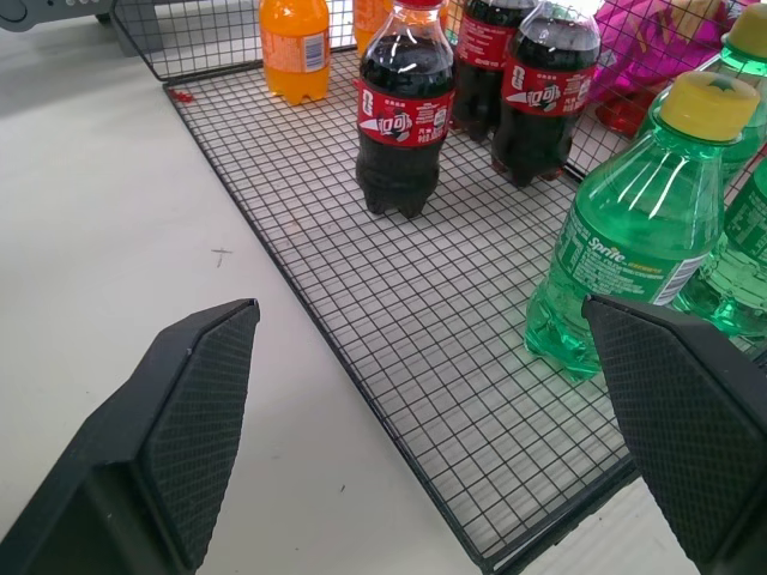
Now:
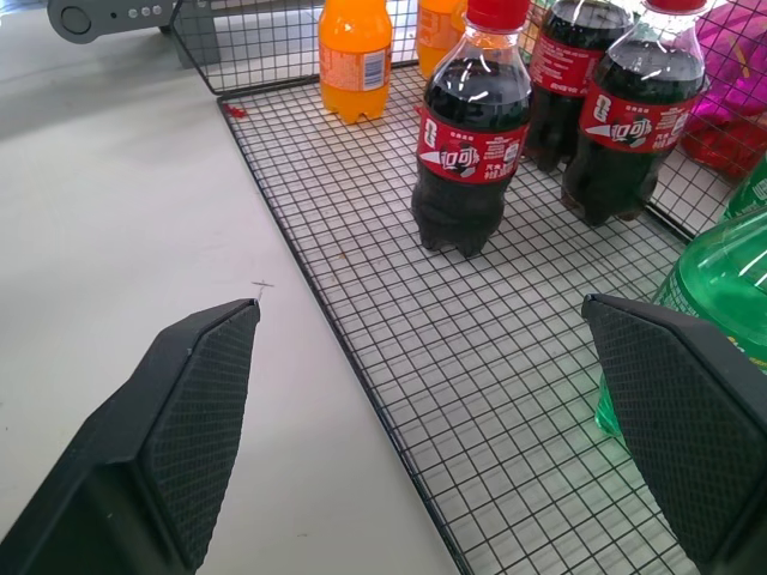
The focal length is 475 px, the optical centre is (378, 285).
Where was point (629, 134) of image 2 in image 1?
[542, 100]
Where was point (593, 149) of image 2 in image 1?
[514, 115]
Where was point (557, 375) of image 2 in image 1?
[492, 312]
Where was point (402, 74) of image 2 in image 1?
[341, 58]
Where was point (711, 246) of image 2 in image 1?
[598, 179]
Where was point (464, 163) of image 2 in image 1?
[399, 128]
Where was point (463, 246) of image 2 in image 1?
[404, 208]
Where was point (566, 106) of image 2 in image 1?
[490, 79]
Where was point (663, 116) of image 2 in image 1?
[568, 82]
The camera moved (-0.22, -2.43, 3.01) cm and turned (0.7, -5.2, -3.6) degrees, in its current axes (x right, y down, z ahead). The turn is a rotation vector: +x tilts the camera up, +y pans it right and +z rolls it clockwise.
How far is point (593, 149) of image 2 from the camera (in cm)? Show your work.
In image 1: (514, 115)
Lens distortion: small
Without the rotation = (514, 115) rotated by (-0.7, 5.2, 3.6) degrees = (572, 127)
Parallax in y = 127 - 149 = -22 px
Pixels from centre = 127 - 285 = -158 px
Depth = (focal length * move down - pixels from centre * move ahead) / parallax = (475 * (-2.43) - (-158) * 3.01) / (-22) = (-1154.25 - (-475.58)) / (-22) = -678.67 / (-22) = 30.8 cm
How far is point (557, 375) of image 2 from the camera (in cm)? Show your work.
In image 1: (492, 312)
Lens distortion: small
Without the rotation = (492, 312) rotated by (-0.7, 5.2, 3.6) degrees = (537, 327)
Parallax in y = 327 - 375 = -48 px
Pixels from centre = 327 - 285 = 42 px
Depth = (focal length * move down - pixels from centre * move ahead) / parallax = (475 * (-2.43) - 42 * 3.01) / (-48) = (-1154.25 - 126.42) / (-48) = -1280.67 / (-48) = 26.7 cm
